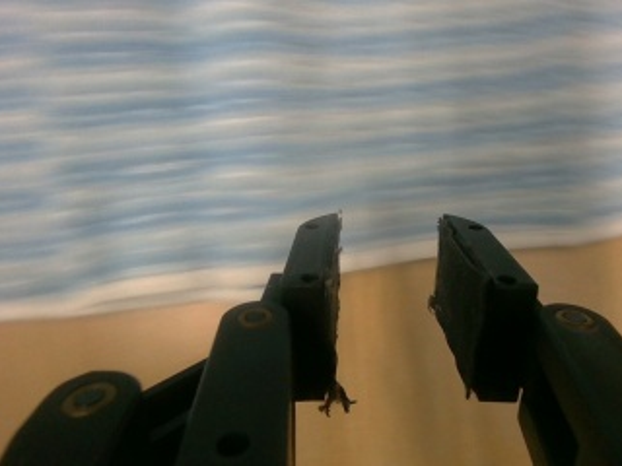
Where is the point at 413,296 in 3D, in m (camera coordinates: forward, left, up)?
(0.168, -0.041, -0.025)

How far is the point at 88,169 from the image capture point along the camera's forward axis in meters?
0.167

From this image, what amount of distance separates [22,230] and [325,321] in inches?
5.88

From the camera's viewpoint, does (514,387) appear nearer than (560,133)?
Yes

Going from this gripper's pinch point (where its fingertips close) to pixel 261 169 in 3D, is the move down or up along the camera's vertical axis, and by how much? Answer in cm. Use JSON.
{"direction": "up", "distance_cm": 3.1}

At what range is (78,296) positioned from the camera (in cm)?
17.4

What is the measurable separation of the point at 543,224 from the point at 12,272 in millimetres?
210

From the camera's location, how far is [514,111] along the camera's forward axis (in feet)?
0.507

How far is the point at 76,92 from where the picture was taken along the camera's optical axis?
162 mm

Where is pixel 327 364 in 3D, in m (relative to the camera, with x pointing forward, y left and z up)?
(0.077, -0.003, -0.024)

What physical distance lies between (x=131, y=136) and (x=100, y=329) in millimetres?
77

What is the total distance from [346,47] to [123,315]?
0.444 ft

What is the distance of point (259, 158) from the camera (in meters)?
0.163

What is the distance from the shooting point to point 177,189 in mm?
166

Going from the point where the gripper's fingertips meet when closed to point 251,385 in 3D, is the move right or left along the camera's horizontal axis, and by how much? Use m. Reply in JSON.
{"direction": "left", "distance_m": 0.026}

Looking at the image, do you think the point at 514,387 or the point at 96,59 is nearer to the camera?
the point at 514,387

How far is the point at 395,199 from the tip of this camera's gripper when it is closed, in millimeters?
56

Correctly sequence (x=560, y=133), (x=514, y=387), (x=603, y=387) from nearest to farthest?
(x=603, y=387) < (x=514, y=387) < (x=560, y=133)

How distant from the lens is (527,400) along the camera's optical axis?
0.069m

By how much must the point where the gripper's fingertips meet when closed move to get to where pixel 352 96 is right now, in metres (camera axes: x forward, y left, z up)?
(0.046, 0.003, 0.058)

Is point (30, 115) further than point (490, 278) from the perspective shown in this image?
Yes

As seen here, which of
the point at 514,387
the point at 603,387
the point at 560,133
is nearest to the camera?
the point at 603,387

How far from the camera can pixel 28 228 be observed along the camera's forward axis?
0.171 metres

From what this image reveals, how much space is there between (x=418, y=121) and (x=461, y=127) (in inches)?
0.65

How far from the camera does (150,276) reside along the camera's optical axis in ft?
0.563

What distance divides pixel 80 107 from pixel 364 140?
10.6 cm

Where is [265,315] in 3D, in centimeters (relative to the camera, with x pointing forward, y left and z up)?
(7.2, 0.7, -1.4)
